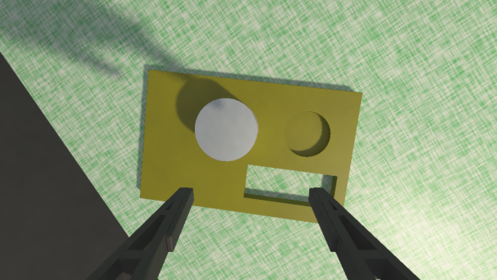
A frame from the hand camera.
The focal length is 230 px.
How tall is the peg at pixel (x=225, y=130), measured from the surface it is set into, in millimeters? 33mm
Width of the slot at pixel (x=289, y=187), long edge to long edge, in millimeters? 33mm
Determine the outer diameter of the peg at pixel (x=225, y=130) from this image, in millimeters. 51mm
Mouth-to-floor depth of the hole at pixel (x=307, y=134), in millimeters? 8mm
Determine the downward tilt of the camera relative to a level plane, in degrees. 83°
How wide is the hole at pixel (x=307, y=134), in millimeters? 43mm
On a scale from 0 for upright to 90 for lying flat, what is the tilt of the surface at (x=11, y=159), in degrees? 0°
